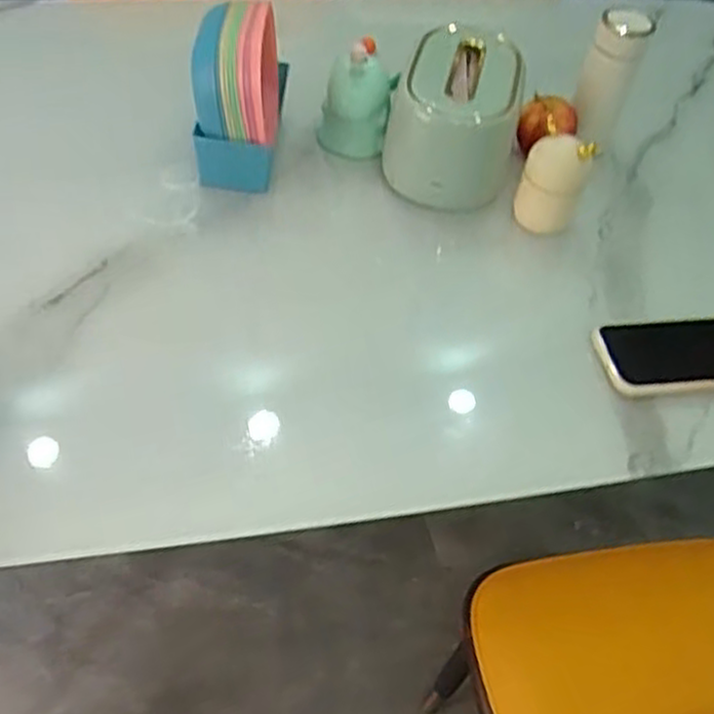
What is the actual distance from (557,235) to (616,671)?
46.6 centimetres

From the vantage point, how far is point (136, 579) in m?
1.303

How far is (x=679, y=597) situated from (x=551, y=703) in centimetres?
21.3

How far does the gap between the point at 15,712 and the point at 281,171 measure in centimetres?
85.4

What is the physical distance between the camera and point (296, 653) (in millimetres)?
1228

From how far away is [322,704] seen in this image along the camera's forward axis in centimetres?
120.1

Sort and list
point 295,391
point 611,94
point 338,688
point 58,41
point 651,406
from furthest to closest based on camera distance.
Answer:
point 295,391
point 338,688
point 58,41
point 611,94
point 651,406

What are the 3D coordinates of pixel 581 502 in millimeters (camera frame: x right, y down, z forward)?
(406, 263, 1476)

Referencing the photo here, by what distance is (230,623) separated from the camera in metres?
1.253

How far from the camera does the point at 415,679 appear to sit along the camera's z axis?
122.0cm

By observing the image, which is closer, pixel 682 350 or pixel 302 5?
pixel 682 350

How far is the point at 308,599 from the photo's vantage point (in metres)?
1.396

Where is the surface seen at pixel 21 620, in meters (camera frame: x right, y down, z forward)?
(-0.517, 0.405, 1.245)

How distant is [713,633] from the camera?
0.910 metres

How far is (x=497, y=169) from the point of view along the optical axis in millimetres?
811

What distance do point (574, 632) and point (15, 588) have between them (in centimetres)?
87.7

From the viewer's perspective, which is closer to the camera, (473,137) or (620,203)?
(473,137)

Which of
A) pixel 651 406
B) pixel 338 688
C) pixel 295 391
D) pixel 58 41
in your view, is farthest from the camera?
pixel 295 391

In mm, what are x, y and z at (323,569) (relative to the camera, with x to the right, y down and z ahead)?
(-58, 368, 1405)

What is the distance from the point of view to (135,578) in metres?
1.304

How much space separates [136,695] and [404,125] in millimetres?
896

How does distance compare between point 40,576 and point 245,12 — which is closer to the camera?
point 245,12

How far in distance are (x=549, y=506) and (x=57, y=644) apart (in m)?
0.846
